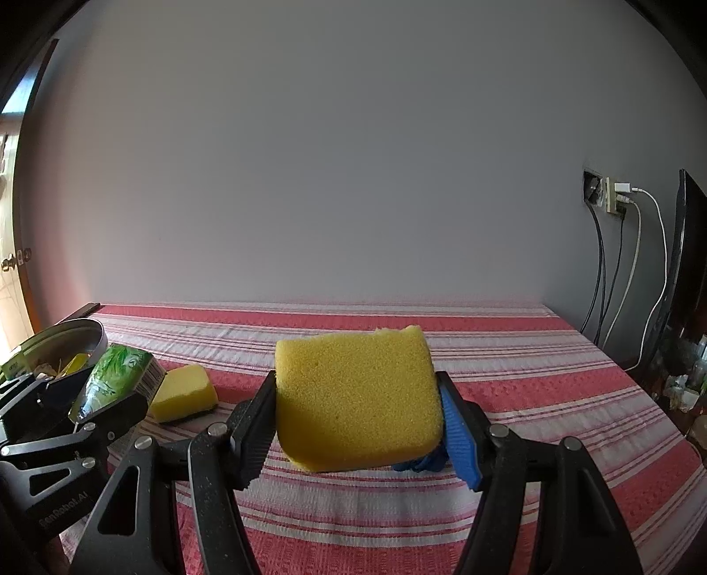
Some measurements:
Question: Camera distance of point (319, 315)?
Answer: Roughly 0.42 m from the viewpoint.

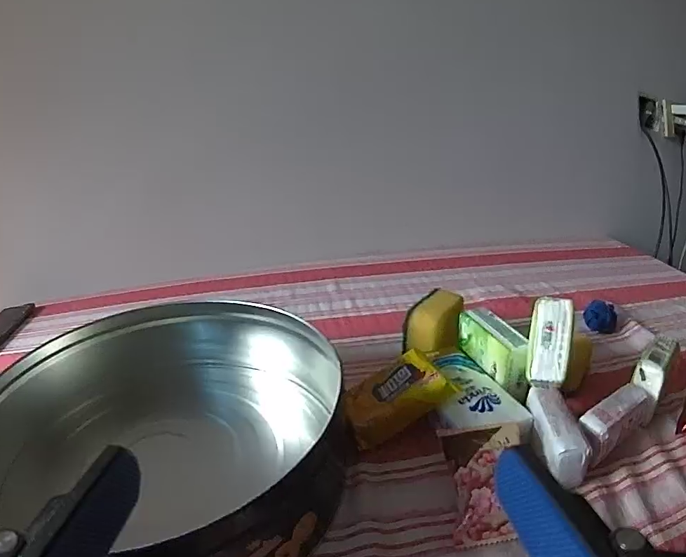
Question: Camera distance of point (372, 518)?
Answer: Roughly 0.20 m from the viewpoint.

